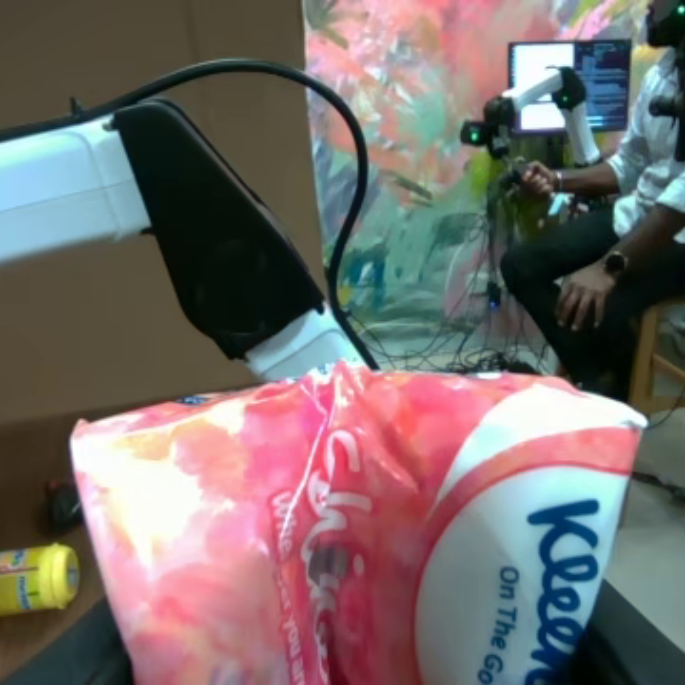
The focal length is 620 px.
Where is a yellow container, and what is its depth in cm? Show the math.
Position in the image: (16, 581)
Endpoints: (11, 550), (19, 612)
Apparent size = sqrt((19 - 11)^2 + (612 - 550)^2) = 63 px
Actual size ≈ 5.5 cm
Depth = focal length * actual size / apparent size = 620 * 5.5 / 63 = 54.1 cm
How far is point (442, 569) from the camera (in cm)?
6.8
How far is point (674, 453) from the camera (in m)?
1.873
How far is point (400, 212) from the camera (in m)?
2.280
